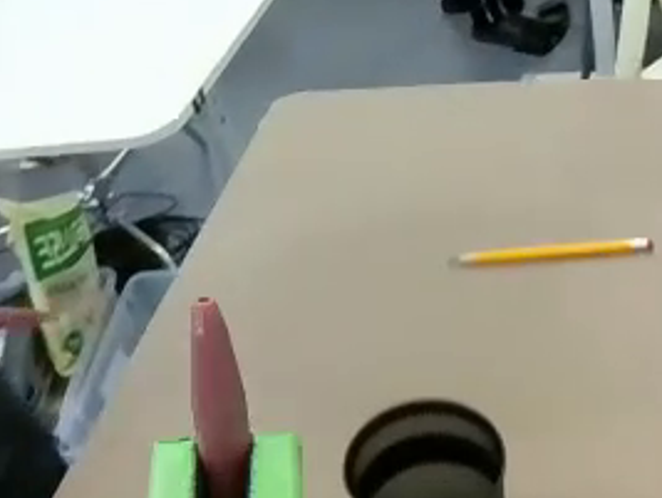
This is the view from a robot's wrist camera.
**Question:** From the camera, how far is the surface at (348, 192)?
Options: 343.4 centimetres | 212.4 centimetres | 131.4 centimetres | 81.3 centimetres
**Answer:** 81.3 centimetres

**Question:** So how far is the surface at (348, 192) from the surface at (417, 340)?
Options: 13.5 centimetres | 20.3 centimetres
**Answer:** 20.3 centimetres

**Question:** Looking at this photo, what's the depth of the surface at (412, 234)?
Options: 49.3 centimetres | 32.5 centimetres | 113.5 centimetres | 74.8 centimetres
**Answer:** 74.8 centimetres

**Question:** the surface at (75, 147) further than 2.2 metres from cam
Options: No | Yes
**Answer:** No

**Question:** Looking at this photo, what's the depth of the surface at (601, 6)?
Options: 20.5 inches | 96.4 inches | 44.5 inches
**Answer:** 96.4 inches

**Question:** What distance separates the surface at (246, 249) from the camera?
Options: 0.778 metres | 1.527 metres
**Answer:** 0.778 metres

